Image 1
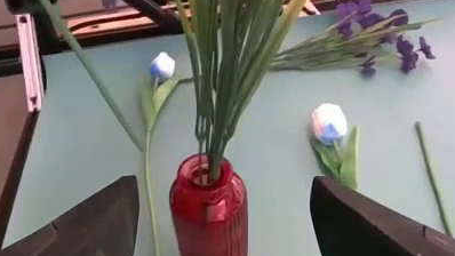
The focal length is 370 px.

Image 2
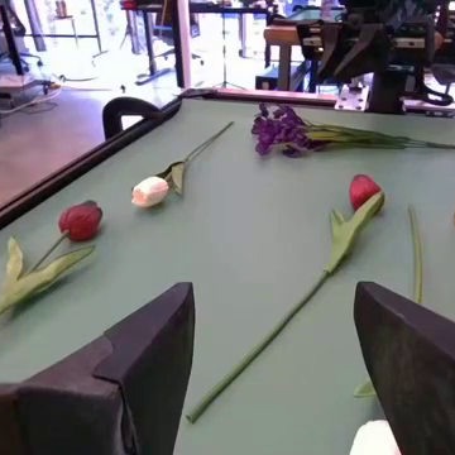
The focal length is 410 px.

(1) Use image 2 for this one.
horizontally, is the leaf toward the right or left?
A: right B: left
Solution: B: left
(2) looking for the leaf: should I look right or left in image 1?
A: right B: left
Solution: A: right
